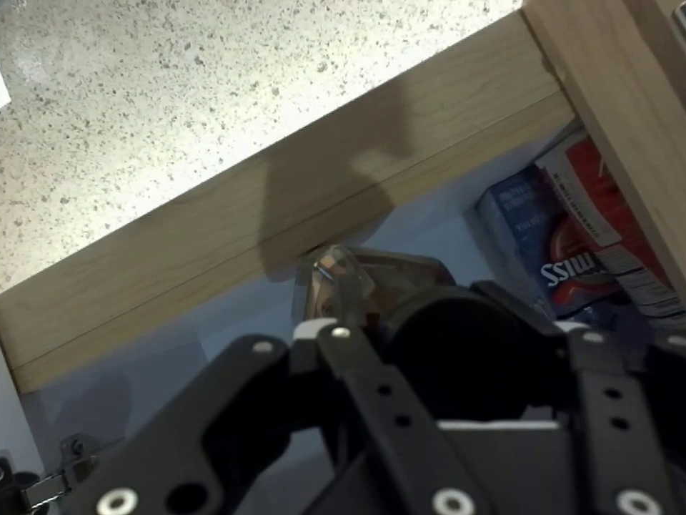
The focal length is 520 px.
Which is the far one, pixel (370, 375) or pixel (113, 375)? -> I'd go with pixel (113, 375).
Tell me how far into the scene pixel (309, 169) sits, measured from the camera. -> About 315 mm from the camera.
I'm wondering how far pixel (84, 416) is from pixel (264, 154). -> They're about 250 mm apart.
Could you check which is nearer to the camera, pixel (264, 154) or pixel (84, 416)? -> That's pixel (264, 154).
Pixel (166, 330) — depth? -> I'd say 368 mm.
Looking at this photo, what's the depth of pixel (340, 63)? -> Looks like 610 mm.
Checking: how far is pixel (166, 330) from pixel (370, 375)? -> About 298 mm apart.
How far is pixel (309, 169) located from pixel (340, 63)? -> 342 mm or so.
